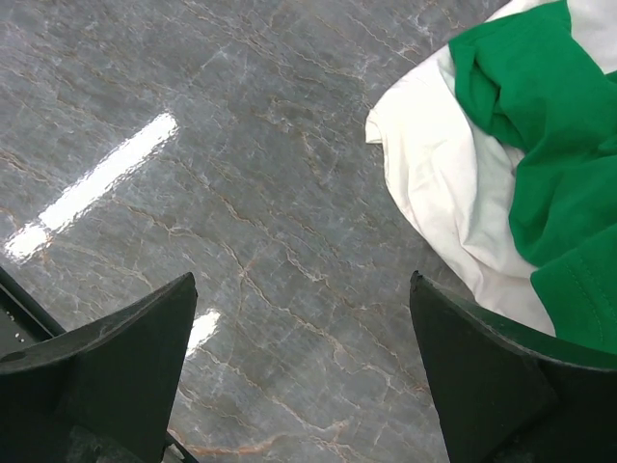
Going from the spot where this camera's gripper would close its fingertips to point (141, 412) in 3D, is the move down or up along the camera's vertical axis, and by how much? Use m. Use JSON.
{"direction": "down", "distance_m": 0.027}

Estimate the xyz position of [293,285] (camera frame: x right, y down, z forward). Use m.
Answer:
(-0.011, 0.046, 0.330)

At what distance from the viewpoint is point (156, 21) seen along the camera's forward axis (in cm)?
30.2

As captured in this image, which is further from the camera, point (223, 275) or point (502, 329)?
point (223, 275)

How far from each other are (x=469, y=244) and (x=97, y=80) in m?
0.33

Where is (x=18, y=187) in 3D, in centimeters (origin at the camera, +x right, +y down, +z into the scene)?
(-22.6, -3.5, 29.3)

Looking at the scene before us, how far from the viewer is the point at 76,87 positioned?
29.6 cm

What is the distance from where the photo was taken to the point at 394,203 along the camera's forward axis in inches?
13.38

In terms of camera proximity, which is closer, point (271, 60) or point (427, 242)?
point (271, 60)

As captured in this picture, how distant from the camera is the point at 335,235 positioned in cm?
33.3

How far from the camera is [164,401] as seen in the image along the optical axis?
11.5 cm

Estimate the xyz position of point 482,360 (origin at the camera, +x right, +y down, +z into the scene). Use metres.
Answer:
(0.042, 0.030, 0.089)

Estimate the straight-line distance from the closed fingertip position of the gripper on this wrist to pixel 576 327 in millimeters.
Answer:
114

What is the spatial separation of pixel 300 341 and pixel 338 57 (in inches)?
9.89

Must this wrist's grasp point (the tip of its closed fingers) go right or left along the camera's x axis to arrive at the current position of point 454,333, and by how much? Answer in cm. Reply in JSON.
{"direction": "right", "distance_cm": 4.3}

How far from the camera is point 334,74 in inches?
12.85

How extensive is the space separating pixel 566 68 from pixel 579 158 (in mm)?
72

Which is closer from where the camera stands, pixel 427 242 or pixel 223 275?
pixel 223 275

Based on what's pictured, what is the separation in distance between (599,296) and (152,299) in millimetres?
166

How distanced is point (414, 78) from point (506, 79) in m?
0.07

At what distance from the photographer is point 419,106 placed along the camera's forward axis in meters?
0.32

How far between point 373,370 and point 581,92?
0.28 metres

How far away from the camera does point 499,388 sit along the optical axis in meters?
0.08

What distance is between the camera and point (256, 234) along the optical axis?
323 mm

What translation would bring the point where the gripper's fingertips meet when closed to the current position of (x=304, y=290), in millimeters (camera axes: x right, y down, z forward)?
(0, 30, 182)
